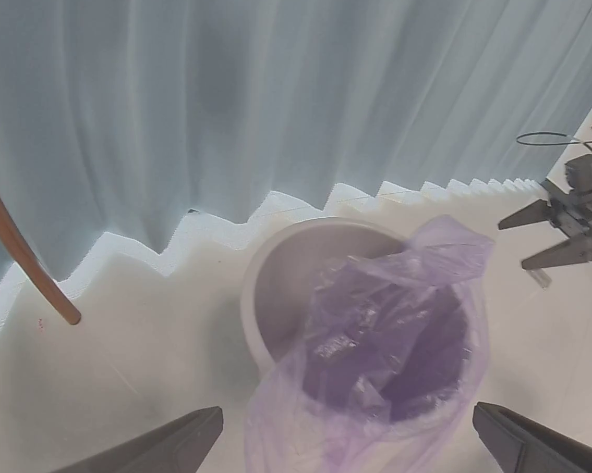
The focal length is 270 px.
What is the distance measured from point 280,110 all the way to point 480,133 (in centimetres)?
74.0

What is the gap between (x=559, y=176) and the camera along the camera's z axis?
1467mm

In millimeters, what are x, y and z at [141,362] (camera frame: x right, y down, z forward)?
(-249, 186, 373)

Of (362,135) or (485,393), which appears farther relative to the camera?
(362,135)

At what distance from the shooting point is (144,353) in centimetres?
38.4

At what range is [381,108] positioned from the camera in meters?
0.637

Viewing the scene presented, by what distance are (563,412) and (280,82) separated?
94.0 cm

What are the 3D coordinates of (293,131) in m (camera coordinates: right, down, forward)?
(-0.010, -0.231, 0.588)

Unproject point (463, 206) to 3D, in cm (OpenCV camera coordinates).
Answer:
(65.8, -14.0, 95.2)

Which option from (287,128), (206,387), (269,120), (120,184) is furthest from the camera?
(287,128)

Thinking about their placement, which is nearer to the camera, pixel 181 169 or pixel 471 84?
pixel 181 169

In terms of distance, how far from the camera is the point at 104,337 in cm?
38.9

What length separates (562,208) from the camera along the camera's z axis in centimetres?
23.2

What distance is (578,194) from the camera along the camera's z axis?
0.207m

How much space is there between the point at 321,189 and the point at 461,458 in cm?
62.6

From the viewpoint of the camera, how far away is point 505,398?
1.253 ft

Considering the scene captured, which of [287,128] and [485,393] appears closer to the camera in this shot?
[485,393]

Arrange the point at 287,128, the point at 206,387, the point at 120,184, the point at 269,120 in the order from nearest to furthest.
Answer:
the point at 206,387 < the point at 120,184 < the point at 269,120 < the point at 287,128

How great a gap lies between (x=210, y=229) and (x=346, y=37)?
18.74 inches

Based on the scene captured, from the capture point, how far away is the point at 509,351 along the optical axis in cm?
47.0

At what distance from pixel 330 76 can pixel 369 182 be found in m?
0.346

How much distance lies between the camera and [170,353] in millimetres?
392

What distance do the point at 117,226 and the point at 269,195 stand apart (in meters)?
0.367
